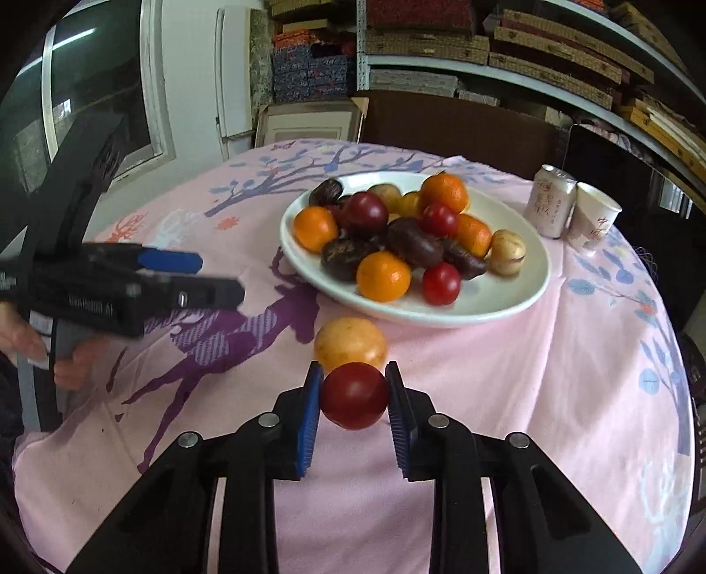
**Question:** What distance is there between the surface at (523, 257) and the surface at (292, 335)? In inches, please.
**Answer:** 7.9

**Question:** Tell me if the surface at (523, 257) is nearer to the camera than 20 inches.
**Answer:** yes

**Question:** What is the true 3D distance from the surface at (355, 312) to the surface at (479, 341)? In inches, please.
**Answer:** 3.7

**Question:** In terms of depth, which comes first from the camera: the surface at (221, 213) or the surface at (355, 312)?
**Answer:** surface at (355, 312)

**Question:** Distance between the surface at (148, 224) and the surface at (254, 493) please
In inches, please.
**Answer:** 17.0

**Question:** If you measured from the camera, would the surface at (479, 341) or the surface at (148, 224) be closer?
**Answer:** surface at (479, 341)

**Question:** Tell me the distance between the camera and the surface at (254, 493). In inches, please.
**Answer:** 1.9

